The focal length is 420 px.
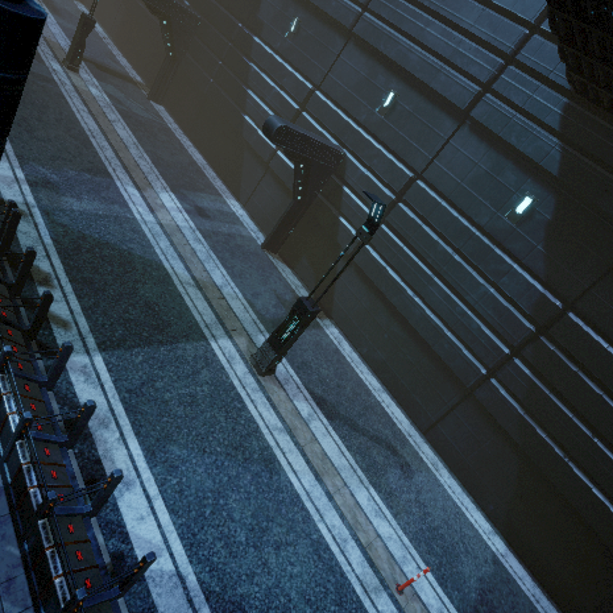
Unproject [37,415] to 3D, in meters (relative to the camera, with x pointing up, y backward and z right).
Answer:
(-1.70, -7.03, -4.24)

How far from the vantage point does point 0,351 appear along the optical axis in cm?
690

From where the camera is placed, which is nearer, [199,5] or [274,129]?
[274,129]

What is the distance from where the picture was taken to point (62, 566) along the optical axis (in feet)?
18.0

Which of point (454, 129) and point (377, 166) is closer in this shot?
point (454, 129)

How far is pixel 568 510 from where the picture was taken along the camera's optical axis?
11.4 meters

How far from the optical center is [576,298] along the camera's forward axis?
36.5 ft

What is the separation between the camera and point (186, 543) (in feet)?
24.5

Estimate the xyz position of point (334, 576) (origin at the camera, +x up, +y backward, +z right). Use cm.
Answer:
(-518, -856, 56)

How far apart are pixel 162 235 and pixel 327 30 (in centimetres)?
1032

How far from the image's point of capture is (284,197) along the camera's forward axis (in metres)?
17.4

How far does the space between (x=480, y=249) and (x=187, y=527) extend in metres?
10.2

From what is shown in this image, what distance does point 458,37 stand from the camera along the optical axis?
12.4 m

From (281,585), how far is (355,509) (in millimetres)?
2688

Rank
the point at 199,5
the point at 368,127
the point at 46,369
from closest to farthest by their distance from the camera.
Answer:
1. the point at 46,369
2. the point at 368,127
3. the point at 199,5

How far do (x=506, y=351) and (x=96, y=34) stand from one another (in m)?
29.0

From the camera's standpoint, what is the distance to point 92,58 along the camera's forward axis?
21773 millimetres

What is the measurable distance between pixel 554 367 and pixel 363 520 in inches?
251

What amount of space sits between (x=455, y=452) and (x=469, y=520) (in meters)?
1.82

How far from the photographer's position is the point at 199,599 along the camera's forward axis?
700 centimetres

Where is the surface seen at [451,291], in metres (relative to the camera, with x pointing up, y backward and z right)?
(0.49, -12.98, 4.54)

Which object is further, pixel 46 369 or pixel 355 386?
pixel 355 386

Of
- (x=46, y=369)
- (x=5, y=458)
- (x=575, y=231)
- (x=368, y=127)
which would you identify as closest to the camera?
(x=5, y=458)
